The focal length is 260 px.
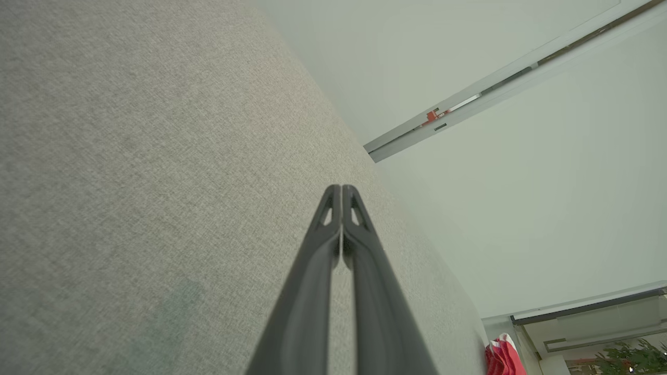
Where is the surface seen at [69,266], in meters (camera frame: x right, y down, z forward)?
(-0.122, 0.041, 0.110)

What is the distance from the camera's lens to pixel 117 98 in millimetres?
153

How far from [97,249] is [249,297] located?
90 millimetres

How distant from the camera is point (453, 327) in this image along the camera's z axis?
43.2 cm

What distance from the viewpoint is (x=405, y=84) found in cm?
68.3

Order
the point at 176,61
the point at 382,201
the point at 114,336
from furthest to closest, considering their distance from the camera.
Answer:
the point at 382,201 > the point at 176,61 > the point at 114,336

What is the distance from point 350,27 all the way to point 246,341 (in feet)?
2.266

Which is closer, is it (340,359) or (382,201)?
(340,359)

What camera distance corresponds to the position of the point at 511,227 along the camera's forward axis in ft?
2.815

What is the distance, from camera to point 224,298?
15.8 centimetres

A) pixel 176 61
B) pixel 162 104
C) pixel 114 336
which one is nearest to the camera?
pixel 114 336

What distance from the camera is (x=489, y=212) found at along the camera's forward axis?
0.845 m

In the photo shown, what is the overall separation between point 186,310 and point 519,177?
902 millimetres

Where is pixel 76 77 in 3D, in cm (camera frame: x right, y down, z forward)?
(-14.9, -5.9, 13.9)

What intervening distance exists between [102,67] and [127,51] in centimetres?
2.6

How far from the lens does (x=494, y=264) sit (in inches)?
37.93

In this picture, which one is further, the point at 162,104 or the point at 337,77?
the point at 337,77

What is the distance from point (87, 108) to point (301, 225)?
16.9 cm

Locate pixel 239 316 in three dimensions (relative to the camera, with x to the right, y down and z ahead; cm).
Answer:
(-6.0, 8.9, 16.0)

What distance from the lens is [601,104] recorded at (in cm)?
60.8

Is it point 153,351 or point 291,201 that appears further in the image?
point 291,201

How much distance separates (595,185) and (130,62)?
3.537 feet

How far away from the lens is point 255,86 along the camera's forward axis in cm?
26.7
